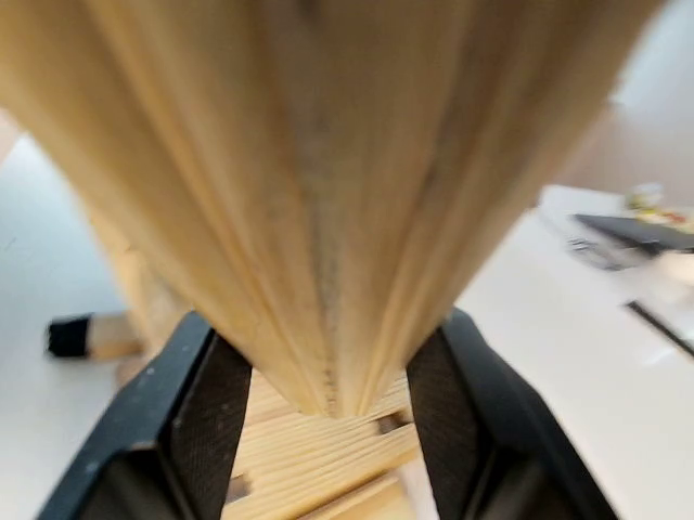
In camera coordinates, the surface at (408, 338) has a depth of 7 centimetres.
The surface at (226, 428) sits 7 centimetres from the camera.
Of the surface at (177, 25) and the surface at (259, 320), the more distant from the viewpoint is the surface at (259, 320).
